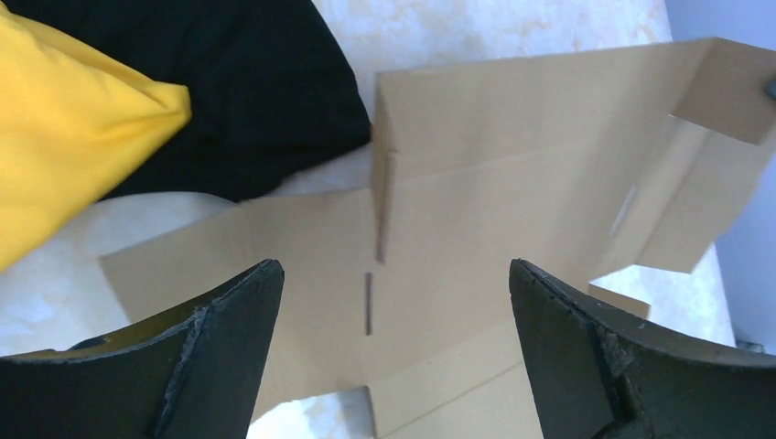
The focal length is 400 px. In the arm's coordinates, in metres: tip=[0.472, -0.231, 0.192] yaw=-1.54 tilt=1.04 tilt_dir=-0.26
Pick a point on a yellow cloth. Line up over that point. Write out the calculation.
Yellow cloth: at (90, 116)
Spot straight below the gripper: (296, 266)
Error right in the image ~ -0.124 m
Error up in the image ~ 0.080 m
Image right, in the arm's axes = (cos(yaw), sin(yaw)) = (cos(-1.54), sin(-1.54)) = (0.031, -1.000)
Image up, in the arm's axes = (-sin(yaw), cos(yaw)) = (1.000, 0.031)
Move = error right * image right + error up * image up = -0.124 * (0.031, -1.000) + 0.080 * (1.000, 0.031) = (0.076, 0.126) m
New position = tip + move = (0.472, -0.231) + (0.076, 0.126) = (0.548, -0.105) m
Distance to move = sqrt(0.076**2 + 0.126**2) = 0.147 m
Lined up already (within 0.02 m)? 0.147 >= 0.02, so no
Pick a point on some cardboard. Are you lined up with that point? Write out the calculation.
Cardboard: at (543, 168)
Spot straight below the gripper: (296, 266)
Error right in the image ~ 0.133 m
Error up in the image ~ 0.065 m
Image right, in the arm's axes = (cos(yaw), sin(yaw)) = (cos(-1.54), sin(-1.54)) = (0.031, -1.000)
Image up, in the arm's axes = (-sin(yaw), cos(yaw)) = (1.000, 0.031)
Move = error right * image right + error up * image up = 0.133 * (0.031, -1.000) + 0.065 * (1.000, 0.031) = (0.069, -0.131) m
New position = tip + move = (0.472, -0.231) + (0.069, -0.131) = (0.541, -0.362) m
Distance to move = sqrt(0.069**2 + (-0.131)**2) = 0.148 m
Lined up (within 0.02 m)? 0.148 >= 0.02, so no
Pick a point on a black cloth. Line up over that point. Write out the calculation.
Black cloth: at (252, 52)
Spot straight below the gripper: (296, 266)
Error right in the image ~ -0.040 m
Error up in the image ~ 0.151 m
Image right, in the arm's axes = (cos(yaw), sin(yaw)) = (cos(-1.54), sin(-1.54)) = (0.031, -1.000)
Image up, in the arm's axes = (-sin(yaw), cos(yaw)) = (1.000, 0.031)
Move = error right * image right + error up * image up = -0.040 * (0.031, -1.000) + 0.151 * (1.000, 0.031) = (0.150, 0.045) m
New position = tip + move = (0.472, -0.231) + (0.150, 0.045) = (0.622, -0.186) m
Distance to move = sqrt(0.150**2 + 0.045**2) = 0.157 m
Lined up already (within 0.02 m)? 0.157 >= 0.02, so no
